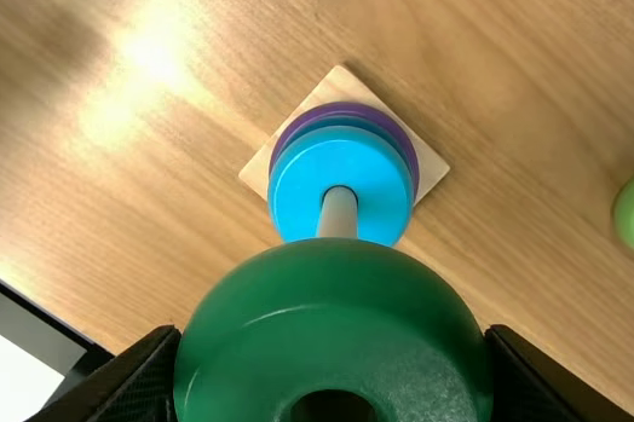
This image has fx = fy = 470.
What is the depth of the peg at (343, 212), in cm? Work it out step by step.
True size ≈ 1.4 cm
Edge pixels: (321, 212), (357, 212)
Apparent size = 357 − 321 = 36 px
Distance = focal length × true size ÷ apparent size = 470 × 1.4 ÷ 36 = 18.3 cm
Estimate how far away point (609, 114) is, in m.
0.264
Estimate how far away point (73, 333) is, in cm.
34.6
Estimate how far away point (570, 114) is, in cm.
26.5
